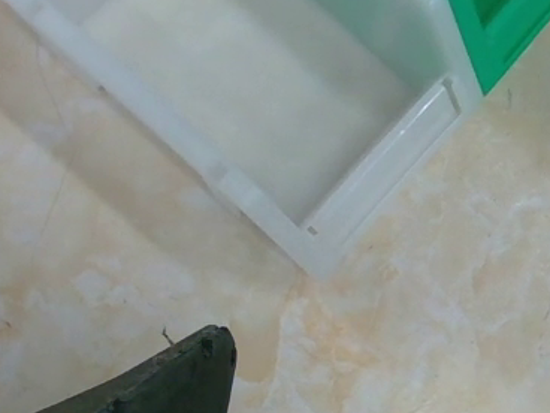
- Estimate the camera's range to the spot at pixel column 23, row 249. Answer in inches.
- 13.1 in
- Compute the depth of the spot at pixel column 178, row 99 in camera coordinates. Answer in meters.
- 0.338 m
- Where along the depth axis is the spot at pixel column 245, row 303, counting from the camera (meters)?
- 0.324 m
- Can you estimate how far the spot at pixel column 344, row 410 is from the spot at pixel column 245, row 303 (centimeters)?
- 7.2 cm
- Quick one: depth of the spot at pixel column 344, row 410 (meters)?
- 0.314 m
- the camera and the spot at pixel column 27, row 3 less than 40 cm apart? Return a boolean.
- true
